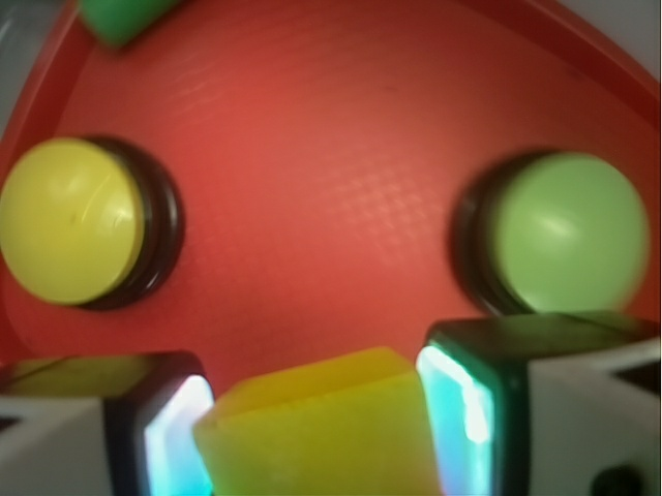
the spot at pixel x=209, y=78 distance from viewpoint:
7 inches
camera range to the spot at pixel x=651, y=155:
7 inches
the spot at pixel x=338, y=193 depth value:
7 inches
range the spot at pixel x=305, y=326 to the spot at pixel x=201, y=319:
2 inches
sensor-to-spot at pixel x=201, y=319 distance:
7 inches
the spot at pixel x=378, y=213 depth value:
7 inches
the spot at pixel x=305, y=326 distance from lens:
7 inches
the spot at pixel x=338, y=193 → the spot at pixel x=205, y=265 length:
3 inches
